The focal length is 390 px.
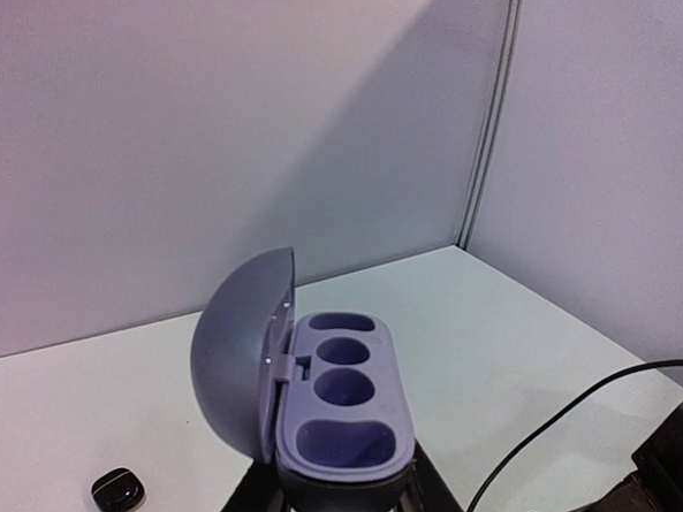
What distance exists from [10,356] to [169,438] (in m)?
0.298

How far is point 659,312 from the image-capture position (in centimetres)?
62.9

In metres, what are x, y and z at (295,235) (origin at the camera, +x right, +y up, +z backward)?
(-0.080, 0.036, -0.676)

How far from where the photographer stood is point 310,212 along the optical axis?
0.673m

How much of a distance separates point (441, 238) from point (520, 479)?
664mm

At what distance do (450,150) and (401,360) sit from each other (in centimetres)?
49.7

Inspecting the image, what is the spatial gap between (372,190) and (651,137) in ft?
1.926

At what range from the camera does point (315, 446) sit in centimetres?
7.0

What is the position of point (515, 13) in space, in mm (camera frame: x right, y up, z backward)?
(411, 570, -736)

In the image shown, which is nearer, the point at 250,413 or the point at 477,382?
the point at 250,413

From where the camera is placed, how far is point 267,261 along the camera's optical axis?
9.5 cm

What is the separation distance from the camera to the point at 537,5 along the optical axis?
695 mm

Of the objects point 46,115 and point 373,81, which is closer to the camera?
point 46,115

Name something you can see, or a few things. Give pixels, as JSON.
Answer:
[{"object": "case", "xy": [344, 406]}, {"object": "black cable", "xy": [569, 406]}]

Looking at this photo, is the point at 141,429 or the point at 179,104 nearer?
the point at 141,429

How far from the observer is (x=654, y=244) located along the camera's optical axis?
0.622 m

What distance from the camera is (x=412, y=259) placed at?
89.0 centimetres

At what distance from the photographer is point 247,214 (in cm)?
59.4
